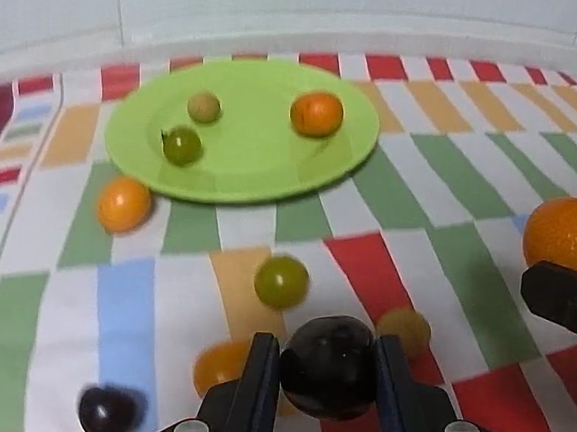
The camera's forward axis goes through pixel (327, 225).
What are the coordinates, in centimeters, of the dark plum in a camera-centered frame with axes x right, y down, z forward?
0.1, 3.6, 10.8
